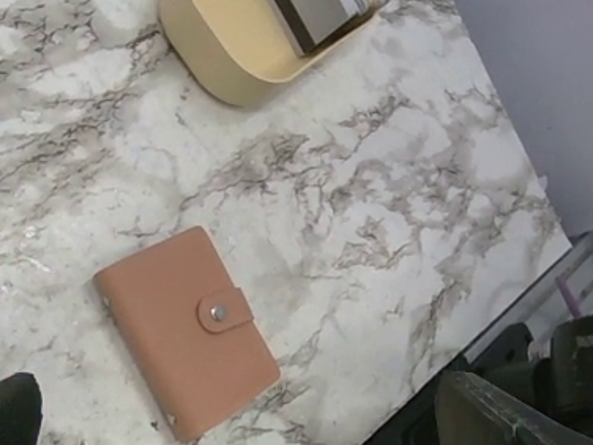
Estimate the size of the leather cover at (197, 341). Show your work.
Actual span ≈ 10.4 cm
Endpoints: (147, 247), (234, 412)
Span in pixels = sqrt((234 - 147)^2 + (412 - 247)^2) = 187 px
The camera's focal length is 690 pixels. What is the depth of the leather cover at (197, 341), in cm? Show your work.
Distance from the camera = focal length * actual span / span in pixels = 690 * 10.4 / 187 = 38.4 cm
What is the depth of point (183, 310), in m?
0.384
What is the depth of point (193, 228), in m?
0.405
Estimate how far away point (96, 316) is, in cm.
37.3
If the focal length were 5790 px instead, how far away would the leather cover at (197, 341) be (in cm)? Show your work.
Distance from the camera = focal length * actual span / span in pixels = 5790 * 10.4 / 187 = 322.0 cm
